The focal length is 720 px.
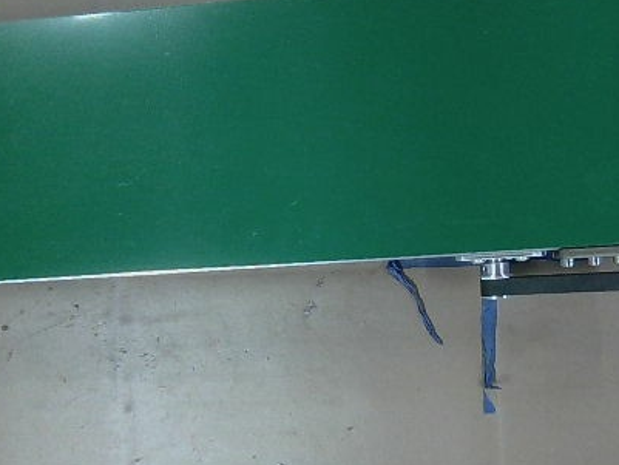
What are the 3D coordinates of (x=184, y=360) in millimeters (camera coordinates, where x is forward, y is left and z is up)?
(489, 84, -86)

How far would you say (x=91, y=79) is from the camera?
0.427m

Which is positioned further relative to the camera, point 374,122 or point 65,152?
point 65,152

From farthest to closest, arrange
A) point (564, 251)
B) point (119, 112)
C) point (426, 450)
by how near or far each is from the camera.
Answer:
point (426, 450)
point (119, 112)
point (564, 251)

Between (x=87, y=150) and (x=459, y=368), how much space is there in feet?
0.858

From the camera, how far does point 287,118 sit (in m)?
0.407

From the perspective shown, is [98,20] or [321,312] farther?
[321,312]

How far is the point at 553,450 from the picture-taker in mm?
444

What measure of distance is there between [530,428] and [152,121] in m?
0.299

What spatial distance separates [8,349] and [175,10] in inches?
10.22

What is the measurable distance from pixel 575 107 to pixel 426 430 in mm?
223

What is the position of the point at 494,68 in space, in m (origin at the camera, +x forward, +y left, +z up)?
(0.388, -0.101, 0.089)

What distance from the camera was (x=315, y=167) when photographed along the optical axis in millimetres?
403

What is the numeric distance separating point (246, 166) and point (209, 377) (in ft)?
0.517

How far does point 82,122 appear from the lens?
1.400 ft

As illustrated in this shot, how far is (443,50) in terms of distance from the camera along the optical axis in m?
0.393

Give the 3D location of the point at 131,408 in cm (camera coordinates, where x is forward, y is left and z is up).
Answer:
(49.4, 12.0, -11.9)

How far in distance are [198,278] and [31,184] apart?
118 mm

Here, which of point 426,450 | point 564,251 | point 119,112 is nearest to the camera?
point 564,251

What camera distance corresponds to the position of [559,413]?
445 mm

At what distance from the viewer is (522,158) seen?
1.260 feet

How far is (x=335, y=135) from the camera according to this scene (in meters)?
0.402
